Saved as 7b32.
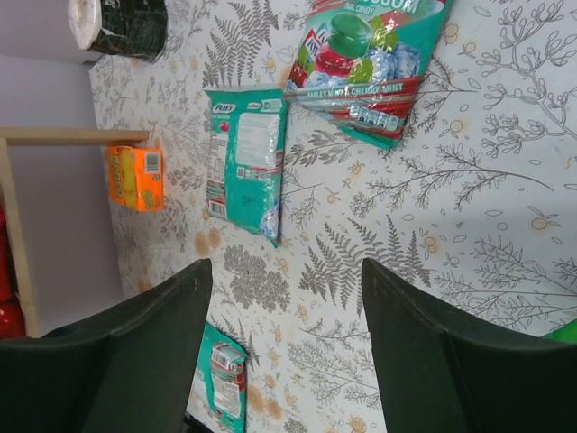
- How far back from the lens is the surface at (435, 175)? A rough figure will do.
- 28 centimetres
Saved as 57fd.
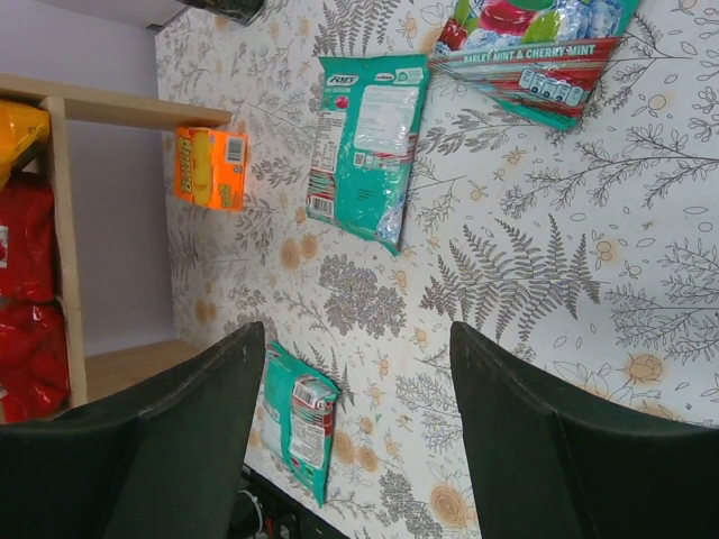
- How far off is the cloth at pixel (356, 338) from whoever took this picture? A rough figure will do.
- 48 centimetres
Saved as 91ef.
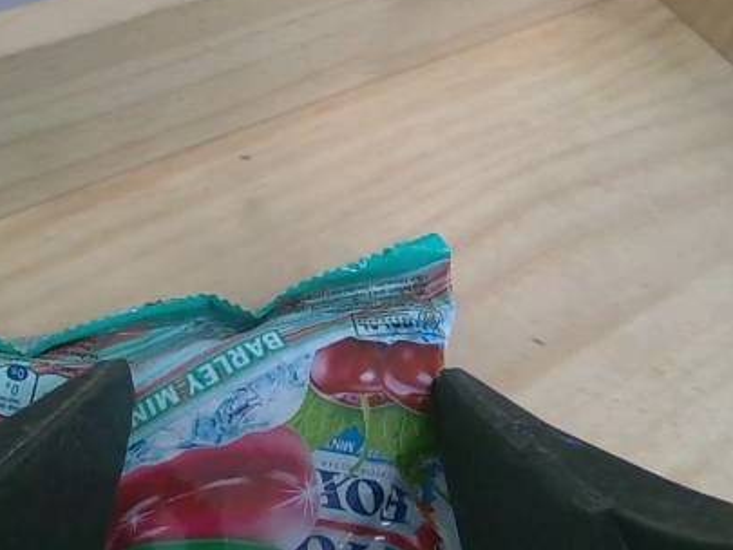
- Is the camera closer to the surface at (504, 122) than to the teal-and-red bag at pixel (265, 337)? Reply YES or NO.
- NO
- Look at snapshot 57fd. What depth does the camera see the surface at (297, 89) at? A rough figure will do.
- 51 centimetres
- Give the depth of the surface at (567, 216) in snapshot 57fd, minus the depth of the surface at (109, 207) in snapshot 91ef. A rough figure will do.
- 13 centimetres
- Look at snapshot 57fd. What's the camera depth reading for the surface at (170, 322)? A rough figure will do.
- 84 centimetres
